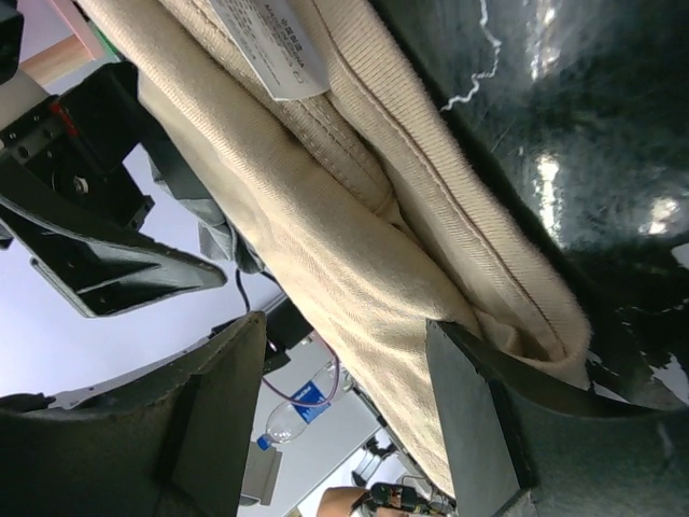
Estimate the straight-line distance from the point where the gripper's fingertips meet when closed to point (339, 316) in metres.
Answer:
0.05

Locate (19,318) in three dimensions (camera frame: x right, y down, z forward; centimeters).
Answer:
(-57.1, 9.6, 72.4)

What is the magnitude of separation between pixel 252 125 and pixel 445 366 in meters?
0.09

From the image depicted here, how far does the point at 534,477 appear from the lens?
6.4 centimetres

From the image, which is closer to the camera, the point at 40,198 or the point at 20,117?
the point at 40,198

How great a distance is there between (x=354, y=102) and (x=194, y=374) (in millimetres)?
70

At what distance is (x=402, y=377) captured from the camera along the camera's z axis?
172mm

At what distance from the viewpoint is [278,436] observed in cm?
92.3

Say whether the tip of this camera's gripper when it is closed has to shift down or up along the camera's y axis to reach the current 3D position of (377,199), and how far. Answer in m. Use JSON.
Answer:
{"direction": "up", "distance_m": 0.038}

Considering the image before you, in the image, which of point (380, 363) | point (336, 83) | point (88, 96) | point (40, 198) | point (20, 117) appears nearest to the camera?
point (336, 83)

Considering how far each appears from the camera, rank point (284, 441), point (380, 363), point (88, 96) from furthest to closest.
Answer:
point (284, 441) → point (88, 96) → point (380, 363)

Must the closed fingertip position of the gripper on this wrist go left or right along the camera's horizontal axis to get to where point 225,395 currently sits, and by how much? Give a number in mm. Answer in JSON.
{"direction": "left", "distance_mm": 27}

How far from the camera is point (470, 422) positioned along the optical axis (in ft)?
0.31

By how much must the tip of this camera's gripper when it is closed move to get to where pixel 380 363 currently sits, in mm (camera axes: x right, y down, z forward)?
(15, 24, 33)

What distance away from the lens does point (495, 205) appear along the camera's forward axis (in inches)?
3.41

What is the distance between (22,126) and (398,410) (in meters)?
0.24

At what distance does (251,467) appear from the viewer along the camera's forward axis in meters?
1.02

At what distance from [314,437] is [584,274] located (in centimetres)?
265.8

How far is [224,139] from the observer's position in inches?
4.82

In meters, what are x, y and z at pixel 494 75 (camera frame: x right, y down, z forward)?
(0.023, -0.030, 0.066)

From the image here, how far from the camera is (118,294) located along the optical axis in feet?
0.84

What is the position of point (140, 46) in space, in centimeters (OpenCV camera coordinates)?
(-6.1, -6.4, 12.3)

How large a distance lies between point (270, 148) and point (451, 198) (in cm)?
5.5

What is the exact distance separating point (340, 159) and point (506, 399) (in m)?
0.07

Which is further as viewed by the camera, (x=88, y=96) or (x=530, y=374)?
(x=88, y=96)

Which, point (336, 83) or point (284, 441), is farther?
point (284, 441)

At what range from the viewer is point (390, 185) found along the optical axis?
0.395 ft
